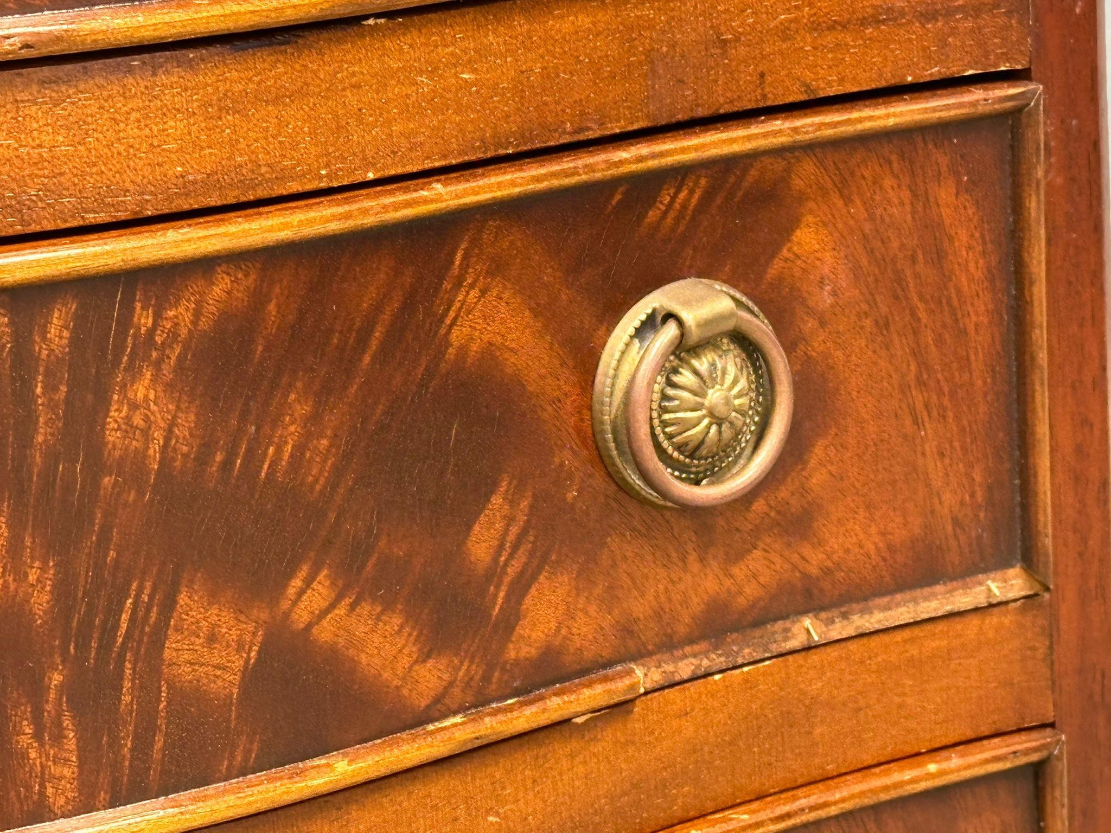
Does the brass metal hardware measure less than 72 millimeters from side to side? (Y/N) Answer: Y.
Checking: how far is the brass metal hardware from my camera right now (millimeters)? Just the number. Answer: 483
